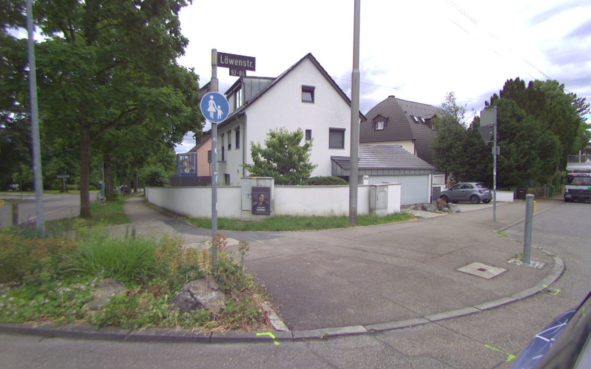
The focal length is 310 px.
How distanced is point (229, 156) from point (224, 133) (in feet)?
7.87

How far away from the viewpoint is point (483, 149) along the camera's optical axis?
92.9 ft

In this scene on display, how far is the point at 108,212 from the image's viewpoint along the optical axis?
15.1 m

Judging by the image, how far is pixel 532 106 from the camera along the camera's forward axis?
3187cm

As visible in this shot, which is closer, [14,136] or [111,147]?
[111,147]

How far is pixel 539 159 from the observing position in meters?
24.5

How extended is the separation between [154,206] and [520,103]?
35.5 meters

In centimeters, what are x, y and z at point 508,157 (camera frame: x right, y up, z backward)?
(1694, 205, -2499)

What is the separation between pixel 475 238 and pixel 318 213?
4.88 metres

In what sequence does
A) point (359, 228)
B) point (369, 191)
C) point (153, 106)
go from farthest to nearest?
point (369, 191), point (153, 106), point (359, 228)

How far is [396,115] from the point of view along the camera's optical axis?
3445 centimetres

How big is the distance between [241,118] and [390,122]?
2118cm

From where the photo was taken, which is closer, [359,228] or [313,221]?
[359,228]

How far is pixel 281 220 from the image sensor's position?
944 centimetres

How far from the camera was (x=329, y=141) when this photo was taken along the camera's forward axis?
2022cm

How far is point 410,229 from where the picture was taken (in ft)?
28.7

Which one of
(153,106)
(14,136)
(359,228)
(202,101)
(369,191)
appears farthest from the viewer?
(14,136)

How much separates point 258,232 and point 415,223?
5.06 m

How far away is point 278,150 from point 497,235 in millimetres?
8325

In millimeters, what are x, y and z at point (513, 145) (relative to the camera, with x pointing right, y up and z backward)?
(17267, 2960, -24862)

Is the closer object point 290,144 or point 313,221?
point 313,221

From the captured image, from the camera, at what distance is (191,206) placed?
12.3m

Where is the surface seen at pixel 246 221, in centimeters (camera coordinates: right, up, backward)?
(-150, -109, -965)
